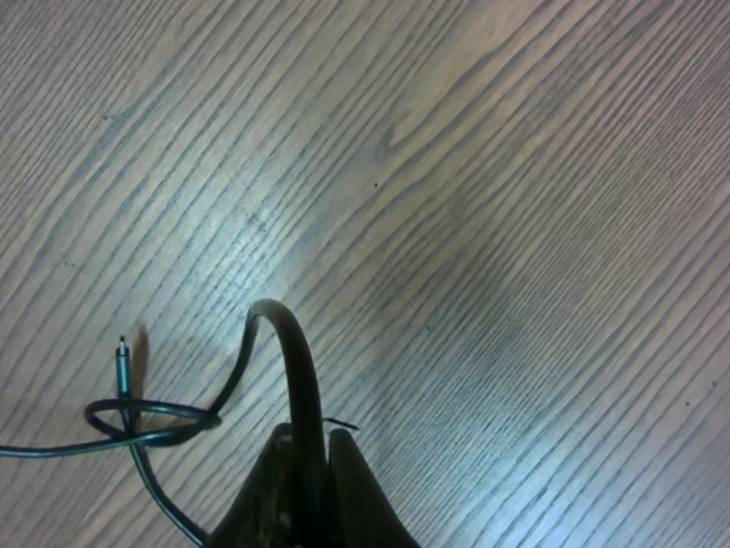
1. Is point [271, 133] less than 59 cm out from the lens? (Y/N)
Y.
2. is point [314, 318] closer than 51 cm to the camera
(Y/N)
Y.
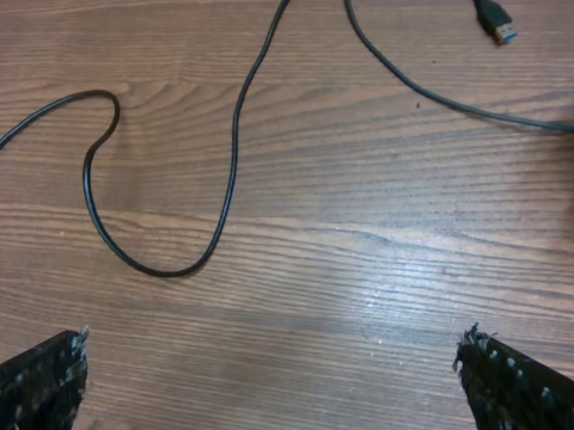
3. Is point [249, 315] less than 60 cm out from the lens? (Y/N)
Y.
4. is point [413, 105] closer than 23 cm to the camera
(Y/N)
N.
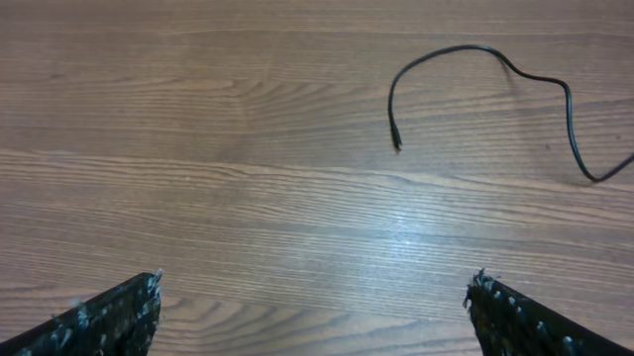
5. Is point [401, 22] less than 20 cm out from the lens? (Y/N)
N.
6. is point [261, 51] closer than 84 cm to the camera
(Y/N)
Y.
